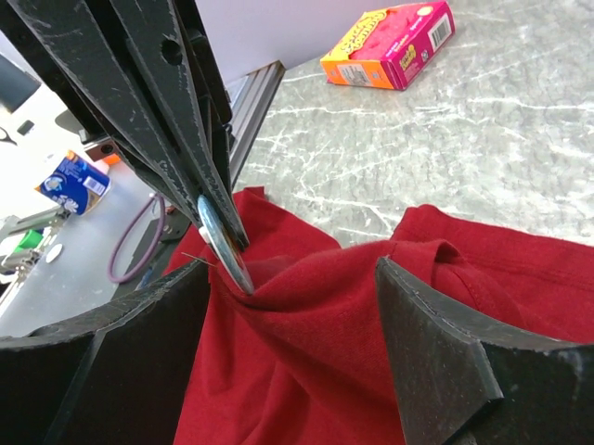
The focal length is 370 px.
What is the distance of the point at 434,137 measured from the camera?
0.35 metres

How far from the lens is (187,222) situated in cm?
49.3

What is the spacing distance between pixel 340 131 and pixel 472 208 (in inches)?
8.17

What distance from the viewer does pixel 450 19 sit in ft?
1.38

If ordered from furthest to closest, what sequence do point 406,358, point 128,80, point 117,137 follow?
point 117,137 > point 128,80 > point 406,358

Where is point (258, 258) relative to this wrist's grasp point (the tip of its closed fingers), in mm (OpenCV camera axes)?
(-42, 20, 229)

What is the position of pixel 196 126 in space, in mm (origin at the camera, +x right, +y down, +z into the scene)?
(-42, -37, 142)

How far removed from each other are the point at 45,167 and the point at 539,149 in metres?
0.83

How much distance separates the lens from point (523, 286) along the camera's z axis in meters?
0.23

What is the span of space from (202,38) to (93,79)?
59mm

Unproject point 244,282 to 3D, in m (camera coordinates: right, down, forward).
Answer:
(-0.024, 0.025, 0.149)

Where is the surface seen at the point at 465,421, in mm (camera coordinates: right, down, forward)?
(30, 37, 67)

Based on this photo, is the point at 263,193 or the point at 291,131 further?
the point at 291,131

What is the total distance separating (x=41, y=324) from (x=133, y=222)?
0.21m

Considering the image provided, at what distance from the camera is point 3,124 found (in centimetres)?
204.6

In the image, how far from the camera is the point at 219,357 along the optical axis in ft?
1.05

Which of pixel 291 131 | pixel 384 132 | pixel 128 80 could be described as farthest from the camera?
pixel 291 131

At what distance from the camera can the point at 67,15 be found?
0.12m

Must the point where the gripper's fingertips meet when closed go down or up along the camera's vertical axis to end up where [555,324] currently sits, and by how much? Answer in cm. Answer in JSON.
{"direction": "down", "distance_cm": 4.1}

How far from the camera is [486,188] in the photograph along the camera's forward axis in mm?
288

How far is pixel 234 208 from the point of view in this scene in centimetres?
15.4

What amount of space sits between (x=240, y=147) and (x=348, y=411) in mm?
435

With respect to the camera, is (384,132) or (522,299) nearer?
(522,299)

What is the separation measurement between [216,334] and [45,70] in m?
0.26

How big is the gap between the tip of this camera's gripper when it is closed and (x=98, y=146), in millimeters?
120

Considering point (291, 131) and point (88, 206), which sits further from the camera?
point (88, 206)

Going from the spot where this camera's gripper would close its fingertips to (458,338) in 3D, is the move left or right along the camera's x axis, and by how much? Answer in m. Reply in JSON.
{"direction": "right", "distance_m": 0.035}
